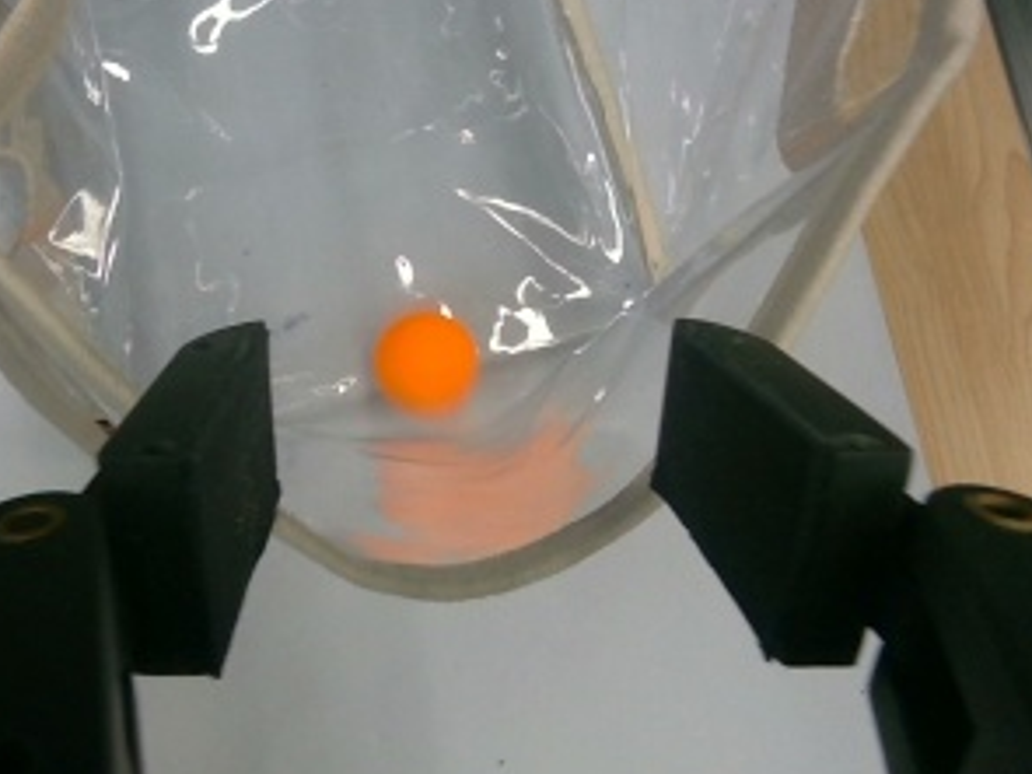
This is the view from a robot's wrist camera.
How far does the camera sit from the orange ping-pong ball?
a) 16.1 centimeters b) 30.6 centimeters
b) 30.6 centimeters
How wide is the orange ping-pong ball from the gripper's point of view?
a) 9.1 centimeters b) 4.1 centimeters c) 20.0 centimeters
b) 4.1 centimeters
